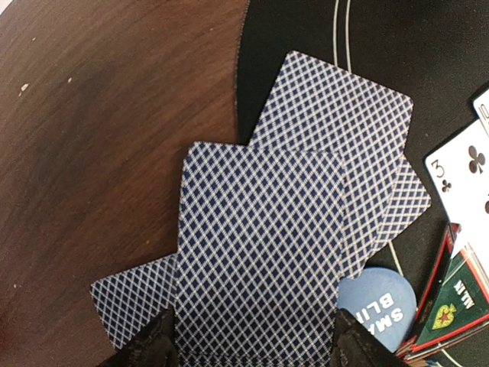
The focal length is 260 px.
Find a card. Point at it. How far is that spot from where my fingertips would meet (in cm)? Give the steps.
Where the fingertips would meet: at (253, 324), depth ≈ 9.3 cm
Card: at (260, 246), depth ≈ 9.1 cm
Forward = object depth - fingertip depth = 9.1 - 9.3 = -0.2 cm
Right of the fingertips ≈ 0.2 cm
Down from the fingertips ≈ -3.3 cm
Straight-line distance = √(forward² + right² + down²) = √((-0.2)² + 0.2² + (-3.3)²) = 3.3 cm
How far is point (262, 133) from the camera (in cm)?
10.4
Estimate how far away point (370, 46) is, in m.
0.104
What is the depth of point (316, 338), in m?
0.083
